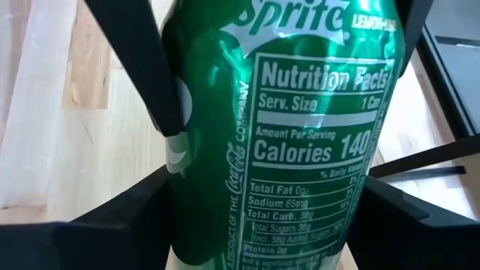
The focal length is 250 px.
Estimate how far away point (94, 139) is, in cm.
24.1
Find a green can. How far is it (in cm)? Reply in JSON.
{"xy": [286, 64], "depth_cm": 5.0}
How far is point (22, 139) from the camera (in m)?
0.227
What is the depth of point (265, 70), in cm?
5.1
